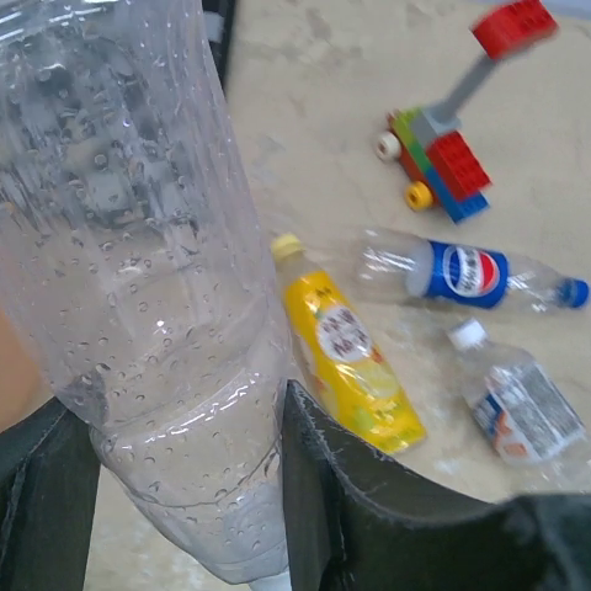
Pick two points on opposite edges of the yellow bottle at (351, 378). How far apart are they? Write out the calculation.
True size: about 20.5 cm
Edge pixels: (272, 253), (397, 451)
Size in the image = sqrt((397 - 272)^2 + (451 - 253)^2) = 234 px
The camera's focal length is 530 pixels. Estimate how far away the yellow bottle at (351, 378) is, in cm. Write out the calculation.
Depth = focal length * true size / size in the image = 530 * 20.5 / 234 = 46.4 cm
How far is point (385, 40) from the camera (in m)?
0.62
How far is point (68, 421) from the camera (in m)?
0.11
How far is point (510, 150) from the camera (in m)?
0.60
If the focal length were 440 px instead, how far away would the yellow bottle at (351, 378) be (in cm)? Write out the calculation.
Depth = focal length * true size / size in the image = 440 * 20.5 / 234 = 38.5 cm
